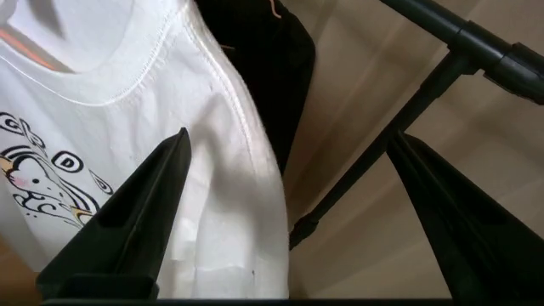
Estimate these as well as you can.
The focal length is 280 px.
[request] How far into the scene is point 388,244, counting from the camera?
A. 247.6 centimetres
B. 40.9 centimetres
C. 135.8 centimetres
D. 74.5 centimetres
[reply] D
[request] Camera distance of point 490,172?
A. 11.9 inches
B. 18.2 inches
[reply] B
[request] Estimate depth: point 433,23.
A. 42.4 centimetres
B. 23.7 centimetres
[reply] B
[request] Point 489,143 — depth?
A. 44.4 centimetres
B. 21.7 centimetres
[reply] A
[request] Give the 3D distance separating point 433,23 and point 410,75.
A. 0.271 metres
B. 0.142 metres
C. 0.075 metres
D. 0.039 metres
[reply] A
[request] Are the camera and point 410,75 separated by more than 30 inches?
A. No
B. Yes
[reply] A
